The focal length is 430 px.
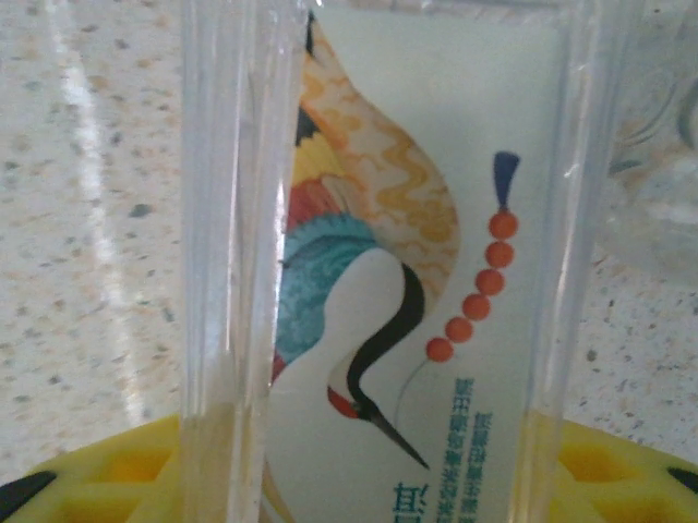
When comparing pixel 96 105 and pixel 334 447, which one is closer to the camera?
pixel 334 447

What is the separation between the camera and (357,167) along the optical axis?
0.182 ft

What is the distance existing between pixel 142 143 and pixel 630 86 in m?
0.133

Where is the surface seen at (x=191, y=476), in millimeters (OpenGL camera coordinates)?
(-23, -31, -62)

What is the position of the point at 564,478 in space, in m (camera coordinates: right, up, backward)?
(0.030, -0.030, -0.060)

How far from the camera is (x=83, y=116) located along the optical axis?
0.105 m

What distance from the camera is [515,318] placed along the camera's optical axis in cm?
5.9

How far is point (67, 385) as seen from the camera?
0.115 meters

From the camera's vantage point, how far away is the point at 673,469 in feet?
0.204

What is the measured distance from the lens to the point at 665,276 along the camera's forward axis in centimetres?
12.9

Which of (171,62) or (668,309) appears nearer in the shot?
(171,62)

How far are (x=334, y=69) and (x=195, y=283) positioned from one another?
0.255 feet

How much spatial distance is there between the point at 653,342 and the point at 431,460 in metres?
0.110

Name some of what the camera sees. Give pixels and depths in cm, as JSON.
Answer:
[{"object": "white crane-printed label", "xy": [414, 272], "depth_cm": 5.8}]

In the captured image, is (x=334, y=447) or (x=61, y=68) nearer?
(x=334, y=447)

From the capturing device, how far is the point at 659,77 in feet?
0.389

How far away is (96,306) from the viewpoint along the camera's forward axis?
0.112m
